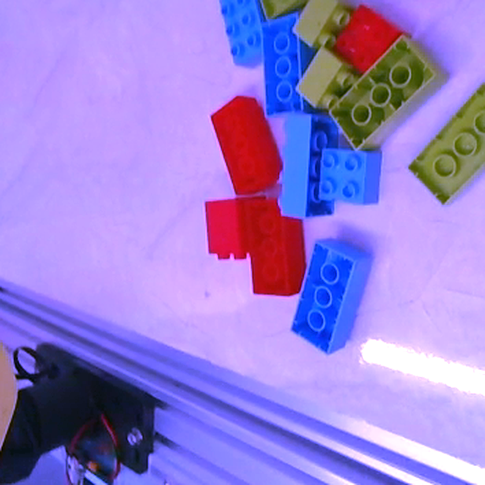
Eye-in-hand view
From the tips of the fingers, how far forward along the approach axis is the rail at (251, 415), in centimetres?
21 centimetres
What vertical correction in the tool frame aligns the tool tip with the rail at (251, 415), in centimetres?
down 27 centimetres
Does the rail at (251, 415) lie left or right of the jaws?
left
